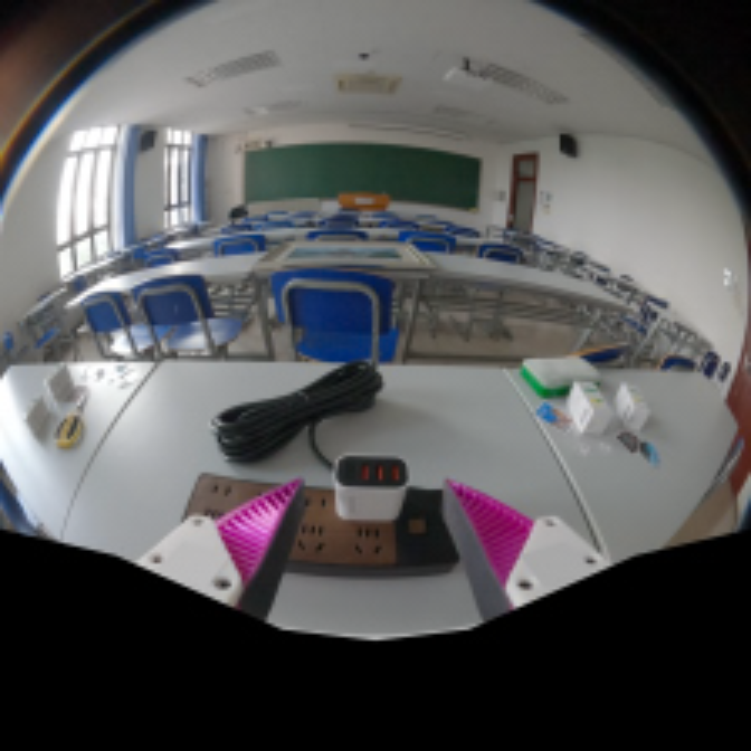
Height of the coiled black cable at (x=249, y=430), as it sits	1.9in
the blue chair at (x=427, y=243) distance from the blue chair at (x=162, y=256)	71.1in
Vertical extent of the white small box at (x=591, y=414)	1.9in
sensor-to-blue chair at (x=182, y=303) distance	34.9in
